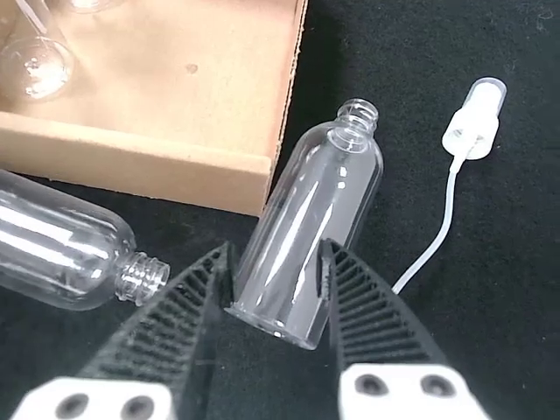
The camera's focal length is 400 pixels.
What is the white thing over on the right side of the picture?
It's a spray pump top with a long thin dip tube.
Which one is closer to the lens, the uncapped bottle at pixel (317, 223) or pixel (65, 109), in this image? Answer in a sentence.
The uncapped bottle at pixel (317, 223) is nearer.
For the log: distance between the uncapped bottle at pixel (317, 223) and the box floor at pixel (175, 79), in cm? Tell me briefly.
Just about 11.7 cm.
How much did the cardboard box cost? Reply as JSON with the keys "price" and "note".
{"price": null, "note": "The photo doesn't show what the box cost, so I can't tell."}
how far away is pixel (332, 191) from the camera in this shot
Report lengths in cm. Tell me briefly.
Depth: 16.1 cm.
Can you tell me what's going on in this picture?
A gripper with ribbed dark fingers is reaching toward a clear plastic bottle on a black surface, with another clear bottle, a white spray top and an open cardboard box holding more clear items nearby.
